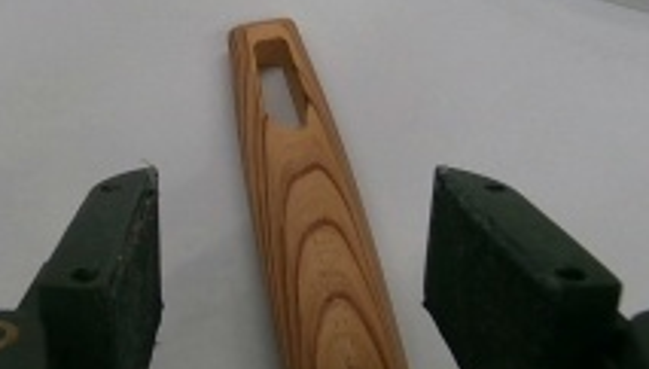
- dist pixel (647, 7) to the handle at (327, 275) (m)?
- 0.109m
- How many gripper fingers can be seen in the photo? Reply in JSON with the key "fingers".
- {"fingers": 2}
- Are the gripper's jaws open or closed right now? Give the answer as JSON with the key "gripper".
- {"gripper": "open"}
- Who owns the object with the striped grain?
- I can't tell who owns it from the photo.
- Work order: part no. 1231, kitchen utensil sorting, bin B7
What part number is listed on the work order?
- The part number listed is 1231.
- Less than 0.3m from the camera: is that where pixel (193, 324) is? Answer yes or no.
- yes
